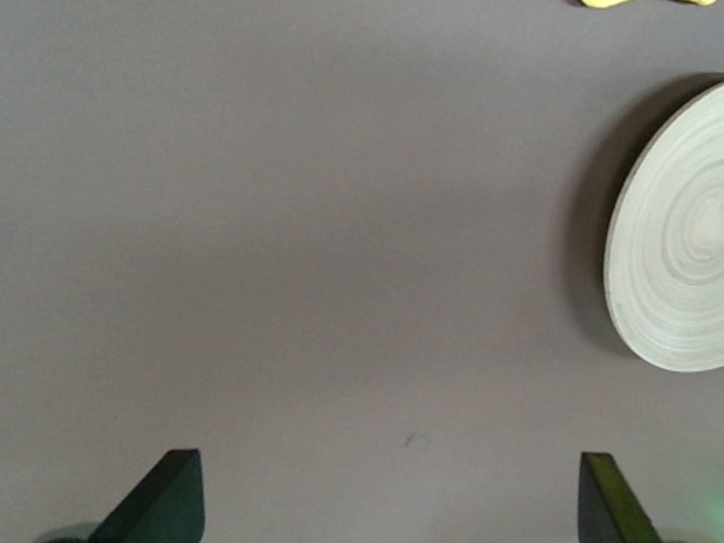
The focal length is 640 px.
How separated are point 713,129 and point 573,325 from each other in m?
0.226

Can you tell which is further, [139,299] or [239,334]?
[239,334]

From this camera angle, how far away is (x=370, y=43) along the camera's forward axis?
1.518ft

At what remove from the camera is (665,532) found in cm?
79.0

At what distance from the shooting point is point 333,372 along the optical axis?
22.03 inches

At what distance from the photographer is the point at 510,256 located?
566 mm

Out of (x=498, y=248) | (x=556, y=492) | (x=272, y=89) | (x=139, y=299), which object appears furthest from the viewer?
(x=556, y=492)

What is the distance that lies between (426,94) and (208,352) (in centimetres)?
26.4

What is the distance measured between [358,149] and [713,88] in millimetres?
310

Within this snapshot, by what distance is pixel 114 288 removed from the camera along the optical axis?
1.579ft

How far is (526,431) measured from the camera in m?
0.652

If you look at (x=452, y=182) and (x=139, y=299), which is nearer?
(x=139, y=299)

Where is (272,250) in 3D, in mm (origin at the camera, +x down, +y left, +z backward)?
(-17, 67, -503)

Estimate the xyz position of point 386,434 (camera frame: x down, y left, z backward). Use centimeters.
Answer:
(15.2, -2.4, -60.2)

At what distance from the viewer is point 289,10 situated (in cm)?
44.0

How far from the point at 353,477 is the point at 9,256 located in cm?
34.3

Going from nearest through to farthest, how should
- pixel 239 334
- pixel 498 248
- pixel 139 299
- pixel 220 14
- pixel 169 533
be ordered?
pixel 169 533 < pixel 220 14 < pixel 139 299 < pixel 239 334 < pixel 498 248

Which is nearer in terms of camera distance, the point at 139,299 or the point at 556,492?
the point at 139,299

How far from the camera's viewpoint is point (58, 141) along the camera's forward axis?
17.10 inches

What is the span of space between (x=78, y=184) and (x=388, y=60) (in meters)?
0.232

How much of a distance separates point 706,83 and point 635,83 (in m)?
0.081

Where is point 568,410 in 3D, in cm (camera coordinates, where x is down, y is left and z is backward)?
(14.6, -21.7, -65.7)

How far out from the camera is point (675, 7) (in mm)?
517
